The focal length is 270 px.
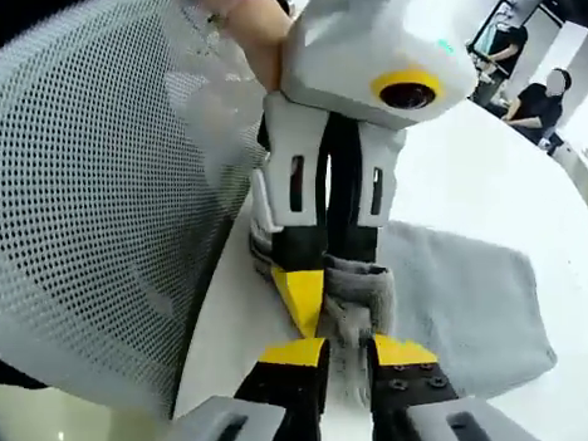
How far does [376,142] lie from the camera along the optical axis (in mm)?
138

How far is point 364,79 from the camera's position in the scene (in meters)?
0.086

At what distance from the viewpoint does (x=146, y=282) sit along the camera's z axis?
153 millimetres

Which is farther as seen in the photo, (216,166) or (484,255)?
(484,255)

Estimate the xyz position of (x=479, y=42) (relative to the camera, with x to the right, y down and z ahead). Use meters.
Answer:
(1.310, -1.366, 1.280)

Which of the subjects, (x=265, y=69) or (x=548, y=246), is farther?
(x=548, y=246)

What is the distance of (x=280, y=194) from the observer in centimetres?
12.1

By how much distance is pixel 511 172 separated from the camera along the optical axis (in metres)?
0.450

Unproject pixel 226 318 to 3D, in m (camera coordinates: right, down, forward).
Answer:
(-0.050, 0.069, 0.176)

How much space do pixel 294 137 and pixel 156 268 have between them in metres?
0.125

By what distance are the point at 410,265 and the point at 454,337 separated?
0.082 metres

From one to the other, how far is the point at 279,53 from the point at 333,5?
0.192 ft

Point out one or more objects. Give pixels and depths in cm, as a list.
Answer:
- towel (465, 303): 21.5 cm

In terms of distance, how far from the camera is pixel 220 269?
198 mm

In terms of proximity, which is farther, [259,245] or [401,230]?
[401,230]

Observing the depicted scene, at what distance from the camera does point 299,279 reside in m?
0.127

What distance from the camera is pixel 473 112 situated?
2.079 ft

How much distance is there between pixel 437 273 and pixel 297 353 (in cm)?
19.9
